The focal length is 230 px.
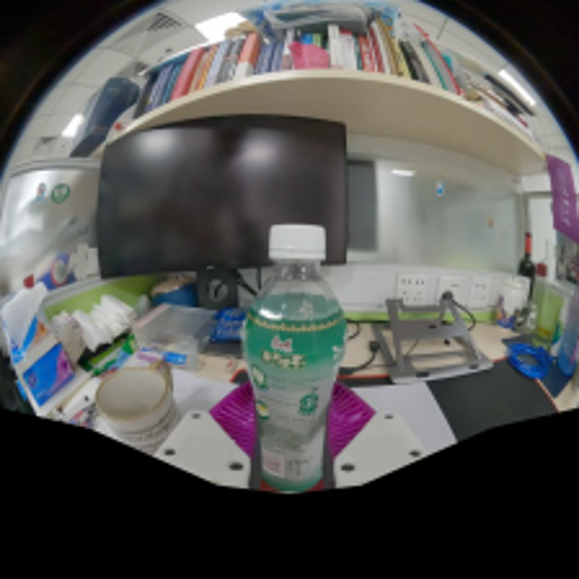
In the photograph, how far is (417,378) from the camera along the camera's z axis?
0.296 metres

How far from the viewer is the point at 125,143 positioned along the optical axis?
0.301 m

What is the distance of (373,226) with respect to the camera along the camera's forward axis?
0.512 metres

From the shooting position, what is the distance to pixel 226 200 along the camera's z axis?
396 mm

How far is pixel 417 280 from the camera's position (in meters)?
0.485

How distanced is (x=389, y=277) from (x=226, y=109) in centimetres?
51.4

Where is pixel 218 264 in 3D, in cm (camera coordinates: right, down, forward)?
(-14.1, -4.7, 43.1)

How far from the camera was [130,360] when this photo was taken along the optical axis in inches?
11.31

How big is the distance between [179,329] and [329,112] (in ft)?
1.671

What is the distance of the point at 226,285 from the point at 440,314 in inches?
21.16

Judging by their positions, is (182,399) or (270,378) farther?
(182,399)

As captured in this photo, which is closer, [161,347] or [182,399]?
[182,399]

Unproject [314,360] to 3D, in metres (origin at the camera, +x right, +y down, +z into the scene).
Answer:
(0.010, 0.031, 0.093)

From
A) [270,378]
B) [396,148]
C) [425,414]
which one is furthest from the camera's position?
[396,148]

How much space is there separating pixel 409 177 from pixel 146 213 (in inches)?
23.96

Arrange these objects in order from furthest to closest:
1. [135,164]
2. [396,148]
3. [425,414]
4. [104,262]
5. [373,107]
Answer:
[396,148] → [104,262] → [135,164] → [373,107] → [425,414]

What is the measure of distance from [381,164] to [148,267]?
584 millimetres

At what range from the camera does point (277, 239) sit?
101mm

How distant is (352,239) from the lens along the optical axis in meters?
0.531

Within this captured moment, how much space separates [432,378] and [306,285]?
331 millimetres

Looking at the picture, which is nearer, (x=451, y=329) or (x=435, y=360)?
(x=435, y=360)

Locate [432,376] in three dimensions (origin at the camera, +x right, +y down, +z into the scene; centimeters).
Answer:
(23.3, 14.3, 29.4)

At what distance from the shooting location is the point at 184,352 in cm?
35.8
